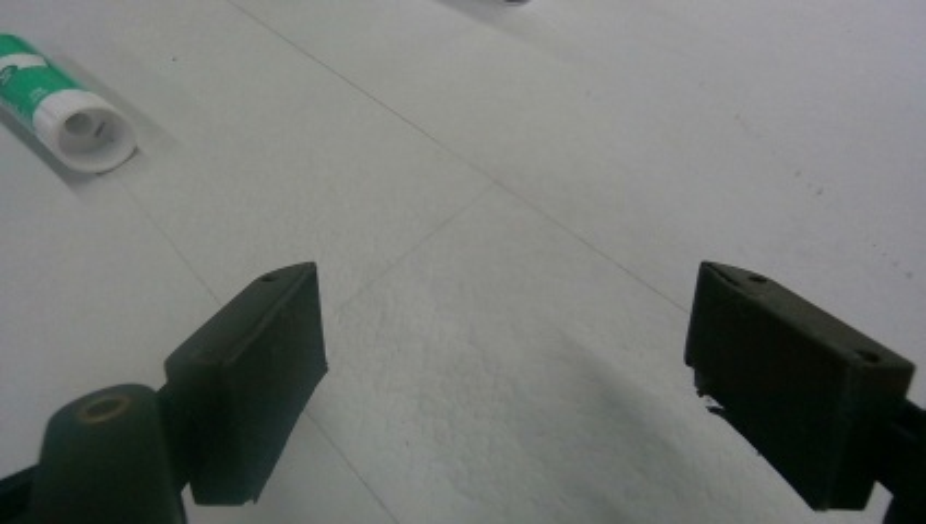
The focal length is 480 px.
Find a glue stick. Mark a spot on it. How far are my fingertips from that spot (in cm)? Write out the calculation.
Where the fingertips would meet: at (499, 289), depth ≈ 11.2 cm
Glue stick: at (68, 108), depth ≈ 15.7 cm
Ahead = object depth − fingertip depth = 15.7 − 11.2 = 4.5 cm
Right of the fingertips ≈ -14.0 cm
Down from the fingertips ≈ -5.8 cm
Total distance = √(ahead² + right² + down²) = √(4.5² + (-14.0)² + (-5.8)²) = 15.8 cm
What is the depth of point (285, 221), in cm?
16.0
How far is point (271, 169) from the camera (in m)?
0.173
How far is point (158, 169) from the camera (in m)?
0.174
